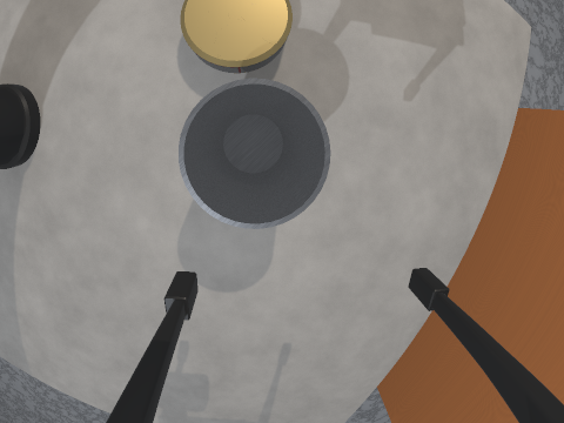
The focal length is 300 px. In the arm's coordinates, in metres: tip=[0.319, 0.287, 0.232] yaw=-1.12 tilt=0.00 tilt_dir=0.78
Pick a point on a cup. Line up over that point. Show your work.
Cup: at (254, 153)
Where the gripper would land: (277, 191)
Offset right in the image ≈ -0.021 m
Offset up in the image ≈ 0.033 m
Image right, in the arm's axes = (cos(yaw), sin(yaw)) = (cos(-1.12), sin(-1.12)) = (0.436, -0.900)
Image up, in the arm's axes = (-sin(yaw), cos(yaw)) = (0.900, 0.436)
Move = offset right × image right + offset up × image up = -0.021 × (0.436, -0.900) + 0.033 × (0.900, 0.436) = (0.021, 0.033) m
Goal = tip + move = (0.319, 0.287) + (0.021, 0.033) = (0.340, 0.320) m
Length of the move = √(0.021² + 0.033²) = 0.039 m
Already lined up (within 0.02 m)? 0.039 ≥ 0.02, so no
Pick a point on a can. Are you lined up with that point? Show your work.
Can: at (236, 32)
Where the gripper would land: (277, 191)
Offset right in the image ≈ -0.035 m
Offset up in the image ≈ 0.128 m
Image right, in the arm's axes = (cos(yaw), sin(yaw)) = (cos(-1.12), sin(-1.12)) = (0.436, -0.900)
Image up, in the arm's axes = (-sin(yaw), cos(yaw)) = (0.900, 0.436)
Move = offset right × image right + offset up × image up = -0.035 × (0.436, -0.900) + 0.128 × (0.900, 0.436) = (0.100, 0.087) m
Goal = tip + move = (0.319, 0.287) + (0.100, 0.087) = (0.419, 0.374) m
Length of the move = √(0.100² + 0.087²) = 0.133 m
Lined up (within 0.02 m)? 0.133 ≥ 0.02, so no
